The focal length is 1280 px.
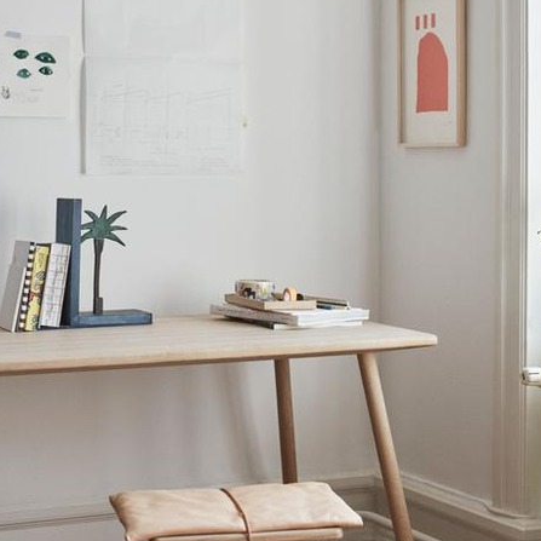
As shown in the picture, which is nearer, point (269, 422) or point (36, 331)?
point (36, 331)

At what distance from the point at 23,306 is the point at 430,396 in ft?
4.00

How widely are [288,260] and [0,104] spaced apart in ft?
3.04

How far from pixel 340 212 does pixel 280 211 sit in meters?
0.20

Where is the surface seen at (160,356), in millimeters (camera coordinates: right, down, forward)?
(-231, 181, 2675)

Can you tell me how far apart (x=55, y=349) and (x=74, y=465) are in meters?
0.80

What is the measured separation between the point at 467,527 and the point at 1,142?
1.58m

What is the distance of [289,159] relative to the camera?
3.63 m

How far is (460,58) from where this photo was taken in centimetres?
340

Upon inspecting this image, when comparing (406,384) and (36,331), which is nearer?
(36,331)

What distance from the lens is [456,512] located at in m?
3.40

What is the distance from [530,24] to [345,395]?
1192mm

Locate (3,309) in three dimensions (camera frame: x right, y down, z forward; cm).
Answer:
(-65, 9, 306)

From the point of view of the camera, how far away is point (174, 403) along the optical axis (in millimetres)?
3505

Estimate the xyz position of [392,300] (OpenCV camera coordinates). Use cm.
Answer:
(35, 9, 373)

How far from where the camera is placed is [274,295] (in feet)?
10.4

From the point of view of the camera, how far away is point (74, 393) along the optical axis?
3.38 m

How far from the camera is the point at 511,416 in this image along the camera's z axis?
10.6ft

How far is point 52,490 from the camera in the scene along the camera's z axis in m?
3.36

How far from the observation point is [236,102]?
11.6ft
